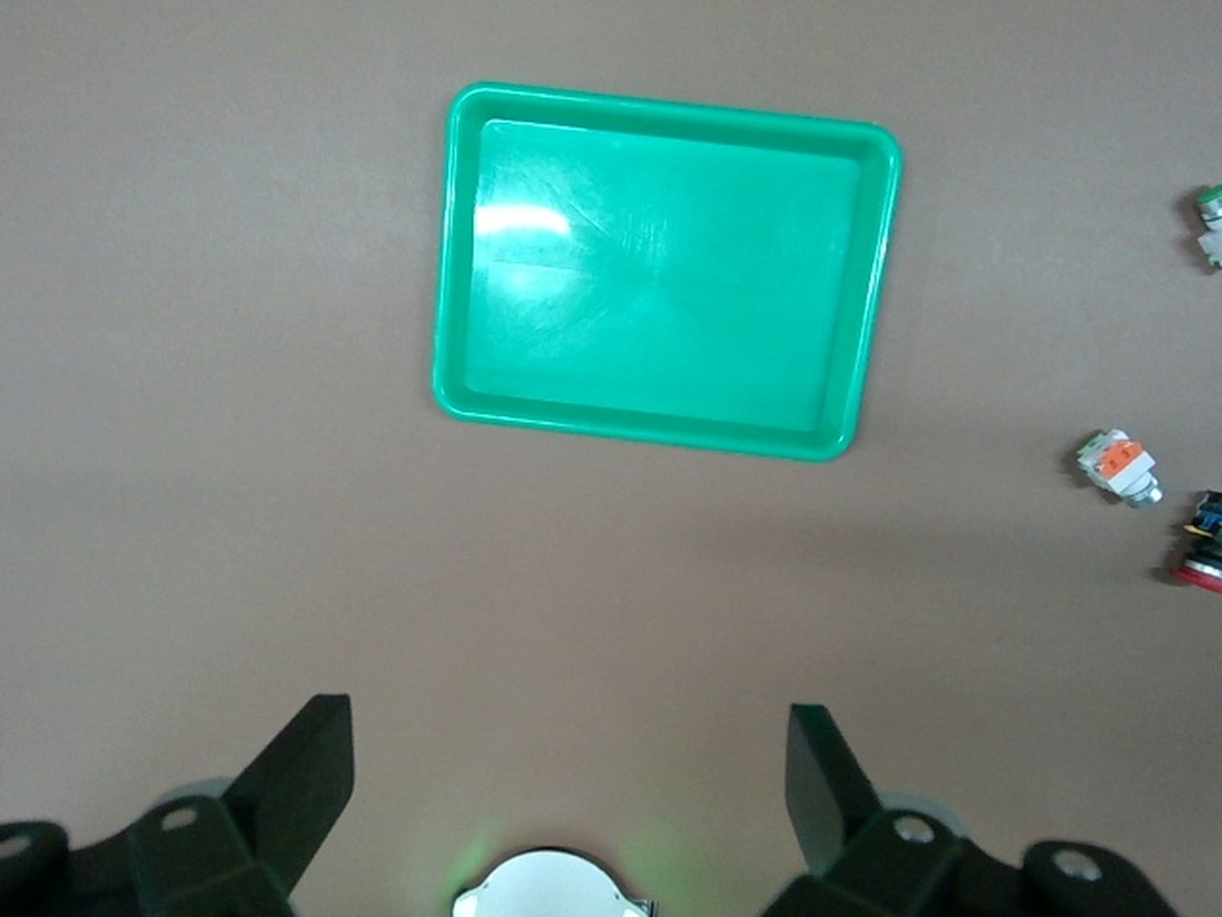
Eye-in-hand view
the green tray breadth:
33.5 cm
